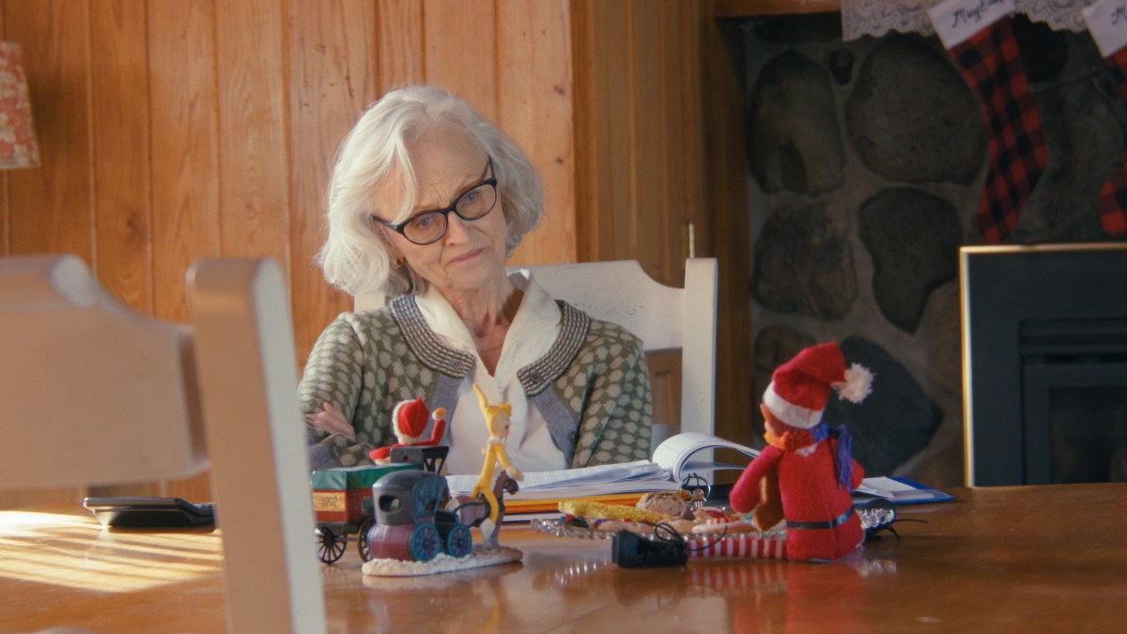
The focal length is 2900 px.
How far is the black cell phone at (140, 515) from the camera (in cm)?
250.6
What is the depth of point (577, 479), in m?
2.503
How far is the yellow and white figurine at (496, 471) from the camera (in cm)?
232.5
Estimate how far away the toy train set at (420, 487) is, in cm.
226.9
